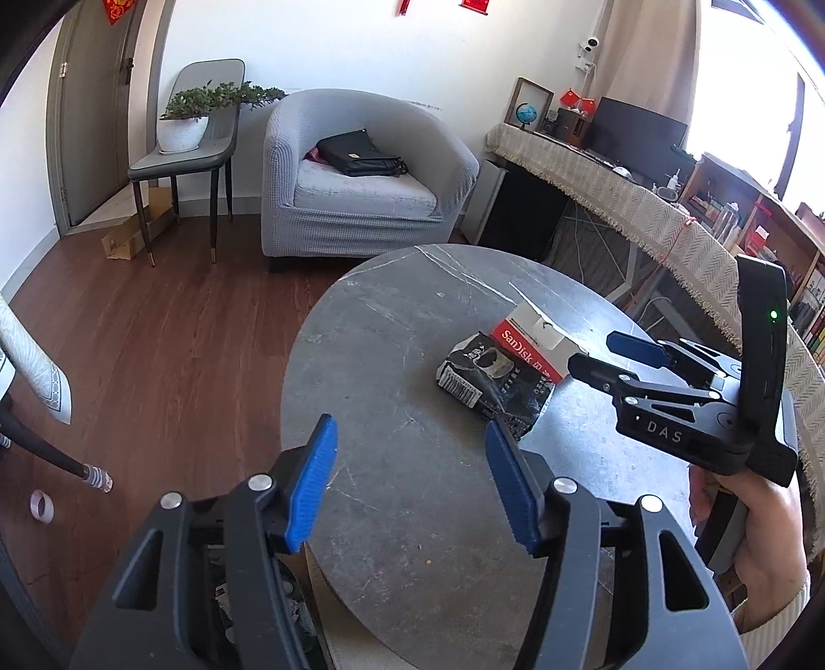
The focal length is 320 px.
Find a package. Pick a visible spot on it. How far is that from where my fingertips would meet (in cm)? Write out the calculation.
Where the fingertips would meet: at (409, 424), depth ≈ 13.1 cm
Package: at (491, 380), depth ≈ 20.3 cm
Ahead = object depth − fingertip depth = 20.3 − 13.1 = 7.2 cm
Right of the fingertips ≈ 5.4 cm
Down from the fingertips ≈ -0.9 cm
Straight-line distance = √(ahead² + right² + down²) = √(7.2² + 5.4² + (-0.9)²) = 9.0 cm
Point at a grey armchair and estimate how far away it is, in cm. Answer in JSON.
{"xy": [316, 210], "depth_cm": 90.3}
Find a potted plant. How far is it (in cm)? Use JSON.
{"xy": [181, 127], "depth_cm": 71.8}
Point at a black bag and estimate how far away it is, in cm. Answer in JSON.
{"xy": [353, 154], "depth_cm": 102.6}
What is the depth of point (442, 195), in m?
1.015
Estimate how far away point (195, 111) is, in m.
0.664
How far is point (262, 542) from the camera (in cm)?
5.4
